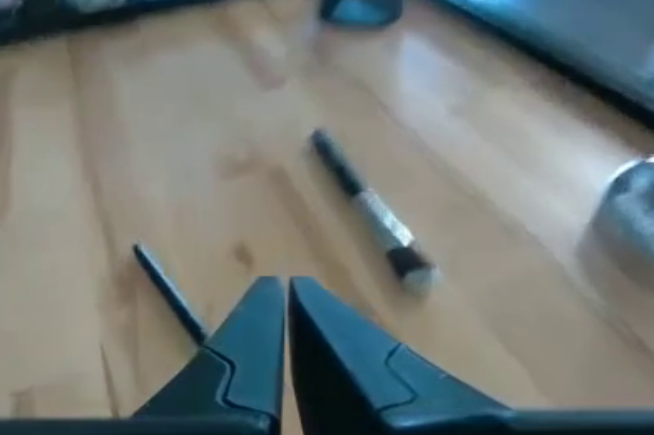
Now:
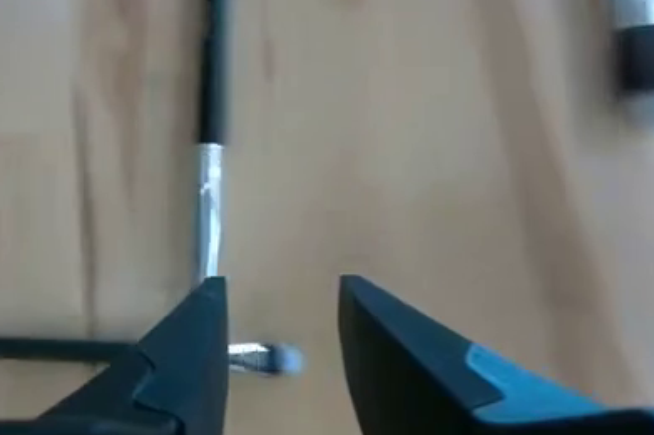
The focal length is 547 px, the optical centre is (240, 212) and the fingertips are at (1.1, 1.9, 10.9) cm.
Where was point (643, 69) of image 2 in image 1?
[403, 262]
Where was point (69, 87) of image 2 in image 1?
[98, 346]
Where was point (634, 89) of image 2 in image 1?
[405, 272]
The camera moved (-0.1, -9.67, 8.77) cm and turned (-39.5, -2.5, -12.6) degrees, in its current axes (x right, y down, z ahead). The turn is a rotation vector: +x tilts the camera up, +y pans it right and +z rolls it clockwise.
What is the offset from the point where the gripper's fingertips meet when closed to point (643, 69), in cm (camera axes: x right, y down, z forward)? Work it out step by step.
In image 1: (403, 262)
Lens distortion: small
Corrected for the turn = (403, 262) rotated by (39.5, 2.5, 12.6) degrees = (492, -109)
Disparity in y = -109 − 69 = -178 px
Pixels from centre = -109 − 212 = -321 px
Depth = (focal length × move down − pixels from centre × move ahead) / disparity = (547 × (-9.67) − (-321) × 8.77) / (-178) = (-5289.49 − (-2815.17)) / (-178) = -2474.32 / (-178) = 13.9 cm
Right of the camera ≈ 10.4 cm
Down from the camera ≈ -3.7 cm
From the fingertips = (right, down, depth) − fingertips = (10.4, -3.7, 13.9) − (1.1, 1.9, 10.9) = (9.3, -5.6, 3.0) cm
Would closing now pinch that exact spot? no
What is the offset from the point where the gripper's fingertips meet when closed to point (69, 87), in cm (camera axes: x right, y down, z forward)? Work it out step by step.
In image 1: (98, 346)
Lens distortion: small
Corrected for the turn = (98, 346) rotated by (39.5, 2.5, 12.6) degrees = (129, -85)
Disparity in y = -85 − 87 = -172 px
Pixels from centre = -85 − 212 = -297 px
Depth = (focal length × move down − pixels from centre × move ahead) / disparity = (547 × (-9.67) − (-297) × 8.77) / (-172) = (-5289.49 − (-2604.69)) / (-172) = -2684.8 / (-172) = 15.6 cm
Right of the camera = (x − centre x) × depth / focal length = (69 − 240) × 15.6 / 547 = -4.9 cm
Down from the camera = (y − centre y) × depth / focal length = (87 − 212) × 15.6 / 547 = -3.6 cm
From the fingertips = (right, down, depth) − fingertips = (-4.9, -3.6, 15.6) − (1.1, 1.9, 10.9) = (-6.0, -5.5, 4.7) cm
Would closing now pinch that exact spot? no
